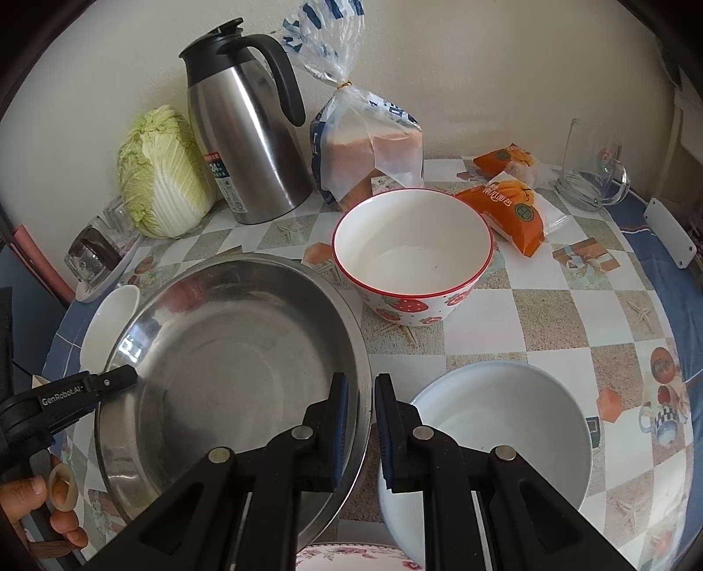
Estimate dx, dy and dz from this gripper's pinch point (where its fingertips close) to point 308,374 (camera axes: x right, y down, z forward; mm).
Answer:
(-32, 4, 38)

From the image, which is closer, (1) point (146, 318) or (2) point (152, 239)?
(1) point (146, 318)

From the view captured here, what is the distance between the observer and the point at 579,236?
0.227m

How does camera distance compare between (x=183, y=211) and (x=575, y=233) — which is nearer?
(x=575, y=233)

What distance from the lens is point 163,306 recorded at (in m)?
0.198

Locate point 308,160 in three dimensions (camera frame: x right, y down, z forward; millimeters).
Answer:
(-72, -223, 354)

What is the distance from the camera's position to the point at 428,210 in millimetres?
212

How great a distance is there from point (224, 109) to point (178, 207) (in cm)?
16.1

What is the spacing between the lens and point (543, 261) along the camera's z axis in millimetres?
218

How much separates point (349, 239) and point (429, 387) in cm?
12.7

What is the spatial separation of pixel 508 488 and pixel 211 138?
37.0cm

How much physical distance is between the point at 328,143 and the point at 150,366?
0.877 ft

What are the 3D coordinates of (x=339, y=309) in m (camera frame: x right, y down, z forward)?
(-0.010, 0.000, 0.158)

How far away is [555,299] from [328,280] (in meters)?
0.212

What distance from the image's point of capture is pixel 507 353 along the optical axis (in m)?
0.178

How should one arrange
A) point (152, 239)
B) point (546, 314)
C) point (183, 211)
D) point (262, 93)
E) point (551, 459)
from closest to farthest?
point (551, 459) → point (546, 314) → point (262, 93) → point (183, 211) → point (152, 239)

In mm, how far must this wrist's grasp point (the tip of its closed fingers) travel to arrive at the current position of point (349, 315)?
43

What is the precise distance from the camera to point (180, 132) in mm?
249

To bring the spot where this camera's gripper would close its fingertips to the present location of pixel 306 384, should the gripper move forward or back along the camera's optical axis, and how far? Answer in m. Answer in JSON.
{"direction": "forward", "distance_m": 0.035}

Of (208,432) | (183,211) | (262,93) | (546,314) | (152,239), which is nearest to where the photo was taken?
(208,432)

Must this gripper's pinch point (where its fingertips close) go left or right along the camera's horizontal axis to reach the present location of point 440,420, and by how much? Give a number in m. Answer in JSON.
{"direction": "right", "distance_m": 0.046}

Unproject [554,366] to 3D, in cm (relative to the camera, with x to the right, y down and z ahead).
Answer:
(15.1, 4.4, 16.3)

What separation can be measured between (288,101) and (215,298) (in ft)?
0.672

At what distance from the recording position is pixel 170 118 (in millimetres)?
227

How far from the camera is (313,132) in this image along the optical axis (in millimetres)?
250

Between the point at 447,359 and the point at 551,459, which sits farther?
the point at 447,359

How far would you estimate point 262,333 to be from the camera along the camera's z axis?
0.630 ft
